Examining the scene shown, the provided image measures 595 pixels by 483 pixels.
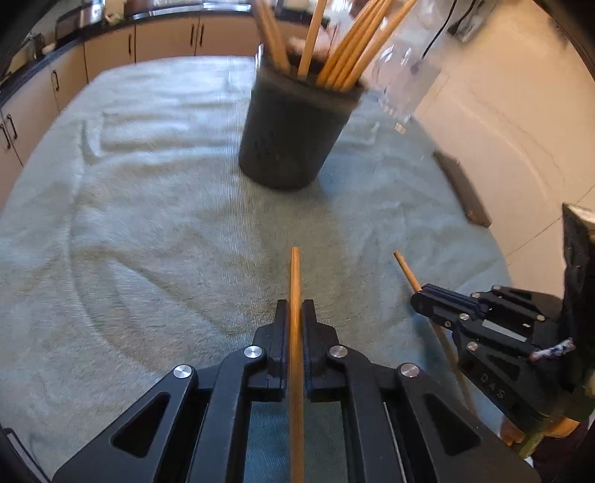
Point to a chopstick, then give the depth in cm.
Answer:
(295, 275), 14.1 cm

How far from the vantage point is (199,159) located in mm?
180

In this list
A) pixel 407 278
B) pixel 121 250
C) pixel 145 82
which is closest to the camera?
pixel 121 250

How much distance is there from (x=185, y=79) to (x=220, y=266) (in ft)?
1.034

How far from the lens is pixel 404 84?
1.091 ft

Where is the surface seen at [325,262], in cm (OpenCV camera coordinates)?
(2.2, 1.1, 16.8)

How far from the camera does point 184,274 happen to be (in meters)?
0.133

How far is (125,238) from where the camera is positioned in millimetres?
128

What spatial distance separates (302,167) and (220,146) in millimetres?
88

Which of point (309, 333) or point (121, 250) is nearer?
point (309, 333)

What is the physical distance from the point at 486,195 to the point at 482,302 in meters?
0.427

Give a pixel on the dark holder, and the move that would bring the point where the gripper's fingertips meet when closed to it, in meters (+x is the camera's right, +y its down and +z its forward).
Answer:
(294,138), offset (-0.001, -0.108, 0.011)

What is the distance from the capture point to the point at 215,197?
16.7 centimetres

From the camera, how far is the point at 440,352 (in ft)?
0.519

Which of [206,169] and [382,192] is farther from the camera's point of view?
[382,192]

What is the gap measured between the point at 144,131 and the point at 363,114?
32.5 cm

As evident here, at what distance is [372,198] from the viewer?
221mm

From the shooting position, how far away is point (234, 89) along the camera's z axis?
0.849 feet

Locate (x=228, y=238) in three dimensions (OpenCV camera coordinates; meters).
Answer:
(-0.047, -0.007, 0.154)
